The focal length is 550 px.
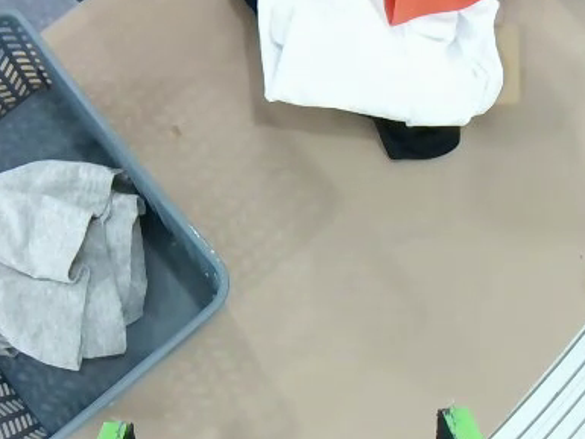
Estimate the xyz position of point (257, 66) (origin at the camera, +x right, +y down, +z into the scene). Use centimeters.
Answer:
(-3.4, -15.0, 52.4)

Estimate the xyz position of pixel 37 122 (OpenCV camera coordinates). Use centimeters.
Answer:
(-24.6, -9.7, 48.8)

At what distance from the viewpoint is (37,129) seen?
1.598ft

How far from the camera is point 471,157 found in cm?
52.2

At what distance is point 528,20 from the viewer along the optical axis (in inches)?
22.38

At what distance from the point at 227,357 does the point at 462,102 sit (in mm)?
301

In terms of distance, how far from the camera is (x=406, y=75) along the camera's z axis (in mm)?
442

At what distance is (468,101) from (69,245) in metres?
0.351

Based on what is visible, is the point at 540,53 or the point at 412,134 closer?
the point at 412,134

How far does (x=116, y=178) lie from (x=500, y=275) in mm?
360

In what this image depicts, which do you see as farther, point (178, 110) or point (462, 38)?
point (178, 110)

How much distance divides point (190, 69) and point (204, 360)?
0.276 metres

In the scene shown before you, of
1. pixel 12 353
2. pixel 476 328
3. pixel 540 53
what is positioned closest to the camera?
pixel 12 353

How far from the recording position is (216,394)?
0.454m

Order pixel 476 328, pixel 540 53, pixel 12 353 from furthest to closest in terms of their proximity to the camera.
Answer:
pixel 540 53 → pixel 476 328 → pixel 12 353

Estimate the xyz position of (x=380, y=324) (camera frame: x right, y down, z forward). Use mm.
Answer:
(79, 93, 479)

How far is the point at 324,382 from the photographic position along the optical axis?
464 mm

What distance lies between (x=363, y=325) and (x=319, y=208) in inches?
4.41

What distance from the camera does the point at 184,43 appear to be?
20.61 inches

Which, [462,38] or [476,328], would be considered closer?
[462,38]

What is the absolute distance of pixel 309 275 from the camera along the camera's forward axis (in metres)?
0.483

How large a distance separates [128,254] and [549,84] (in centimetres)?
46.8

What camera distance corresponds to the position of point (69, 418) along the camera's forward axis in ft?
1.421
